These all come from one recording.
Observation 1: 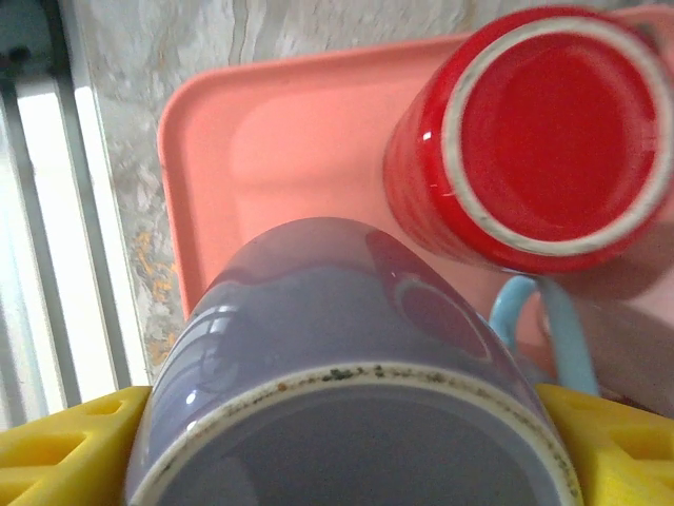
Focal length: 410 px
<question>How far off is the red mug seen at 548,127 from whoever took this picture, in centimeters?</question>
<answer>12.3</answer>
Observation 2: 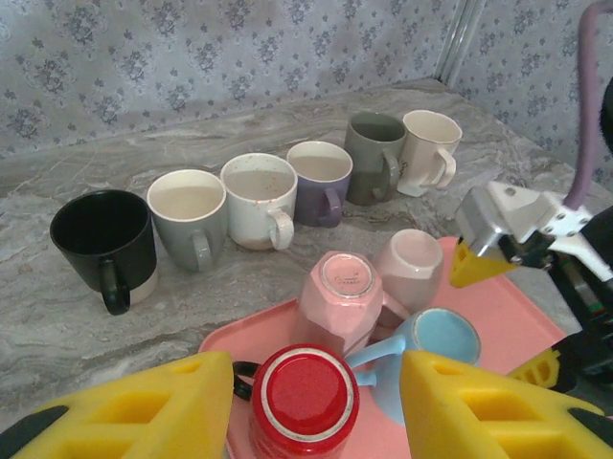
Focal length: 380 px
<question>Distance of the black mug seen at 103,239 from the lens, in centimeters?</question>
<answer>39.9</answer>
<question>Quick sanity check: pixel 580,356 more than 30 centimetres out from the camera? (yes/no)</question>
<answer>no</answer>
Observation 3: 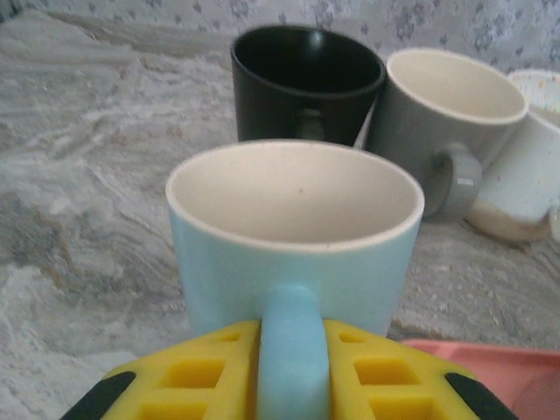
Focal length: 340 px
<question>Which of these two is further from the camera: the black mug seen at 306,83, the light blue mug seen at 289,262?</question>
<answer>black mug</answer>
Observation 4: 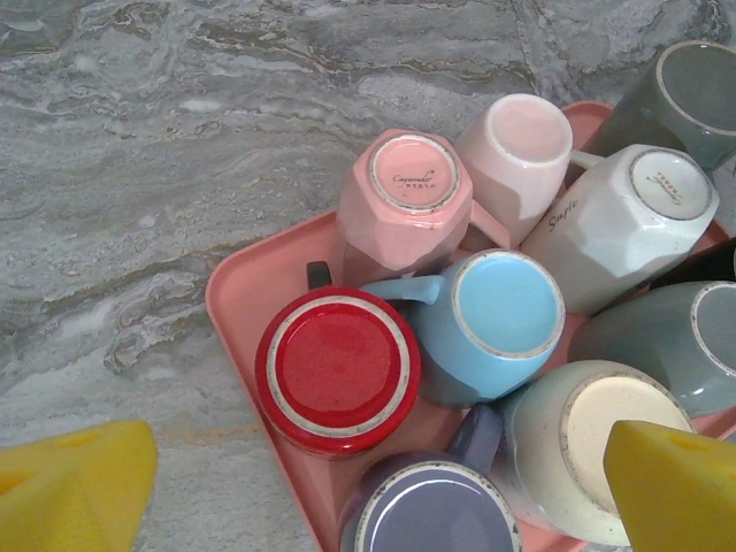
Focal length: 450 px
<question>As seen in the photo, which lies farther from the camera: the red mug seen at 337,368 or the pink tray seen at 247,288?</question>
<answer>pink tray</answer>
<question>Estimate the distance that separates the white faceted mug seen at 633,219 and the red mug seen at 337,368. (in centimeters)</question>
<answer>17.5</answer>
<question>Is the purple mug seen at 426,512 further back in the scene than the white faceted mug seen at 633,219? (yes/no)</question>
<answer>no</answer>
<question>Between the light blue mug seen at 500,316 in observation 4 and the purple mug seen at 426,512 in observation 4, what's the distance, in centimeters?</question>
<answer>9.5</answer>
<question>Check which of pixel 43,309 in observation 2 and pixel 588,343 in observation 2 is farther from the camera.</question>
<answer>pixel 43,309 in observation 2</answer>
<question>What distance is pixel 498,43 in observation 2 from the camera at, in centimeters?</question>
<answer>82.4</answer>
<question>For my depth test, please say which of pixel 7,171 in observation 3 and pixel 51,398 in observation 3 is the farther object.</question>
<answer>pixel 7,171 in observation 3</answer>
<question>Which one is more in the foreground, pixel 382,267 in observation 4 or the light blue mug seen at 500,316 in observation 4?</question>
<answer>light blue mug seen at 500,316 in observation 4</answer>
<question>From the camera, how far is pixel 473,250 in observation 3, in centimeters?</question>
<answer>24.5</answer>
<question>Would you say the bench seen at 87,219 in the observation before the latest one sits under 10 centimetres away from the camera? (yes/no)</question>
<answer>no</answer>
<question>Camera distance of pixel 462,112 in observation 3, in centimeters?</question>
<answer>21.9</answer>
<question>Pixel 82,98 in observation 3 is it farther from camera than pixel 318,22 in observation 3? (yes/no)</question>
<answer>no</answer>
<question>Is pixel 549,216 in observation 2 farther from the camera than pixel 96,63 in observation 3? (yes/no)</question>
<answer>no</answer>
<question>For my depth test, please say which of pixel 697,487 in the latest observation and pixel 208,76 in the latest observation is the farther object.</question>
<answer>pixel 208,76 in the latest observation</answer>
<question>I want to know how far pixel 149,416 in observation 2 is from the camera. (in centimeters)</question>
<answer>7.2</answer>
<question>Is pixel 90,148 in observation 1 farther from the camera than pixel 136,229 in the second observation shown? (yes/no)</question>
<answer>no</answer>
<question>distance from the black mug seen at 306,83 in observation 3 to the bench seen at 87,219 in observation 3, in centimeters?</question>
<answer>16.8</answer>
